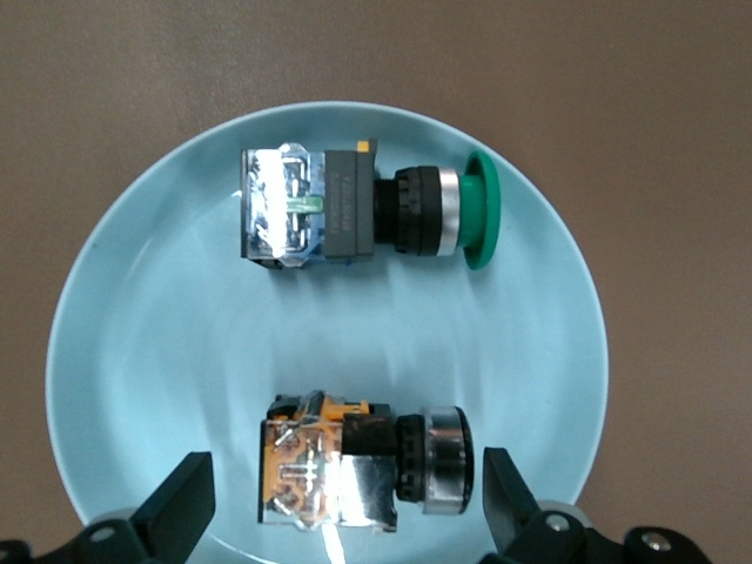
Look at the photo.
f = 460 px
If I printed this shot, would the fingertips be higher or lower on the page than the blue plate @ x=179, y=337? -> Lower
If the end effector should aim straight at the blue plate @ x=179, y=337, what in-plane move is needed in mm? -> Left by 61 mm; up by 44 mm
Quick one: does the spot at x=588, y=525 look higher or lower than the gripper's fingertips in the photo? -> Lower
